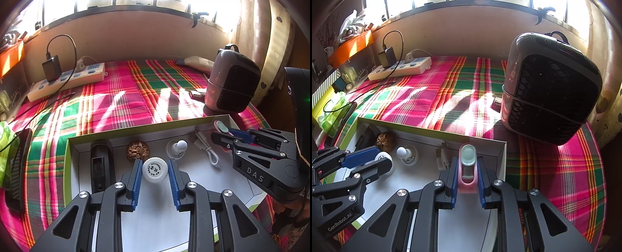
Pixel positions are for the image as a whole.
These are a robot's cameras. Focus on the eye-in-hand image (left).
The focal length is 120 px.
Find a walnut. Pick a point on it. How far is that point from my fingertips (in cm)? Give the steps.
Where the fingertips would meet: at (154, 163), depth ≈ 13.1 cm
Walnut: at (138, 150), depth ≈ 13.0 cm
Ahead = object depth − fingertip depth = 13.0 − 13.1 = -0.1 cm
Right of the fingertips ≈ -1.8 cm
Down from the fingertips ≈ -1.4 cm
Total distance = √(ahead² + right² + down²) = √((-0.1)² + (-1.8)² + (-1.4)²) = 2.3 cm
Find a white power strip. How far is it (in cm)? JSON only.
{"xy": [84, 79], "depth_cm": 23.2}
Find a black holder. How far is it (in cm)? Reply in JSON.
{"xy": [101, 161], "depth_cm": 11.7}
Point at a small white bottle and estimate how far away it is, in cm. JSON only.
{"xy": [155, 170], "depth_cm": 11.5}
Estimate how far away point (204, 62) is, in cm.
33.1
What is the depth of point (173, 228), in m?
0.099
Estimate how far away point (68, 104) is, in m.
0.197
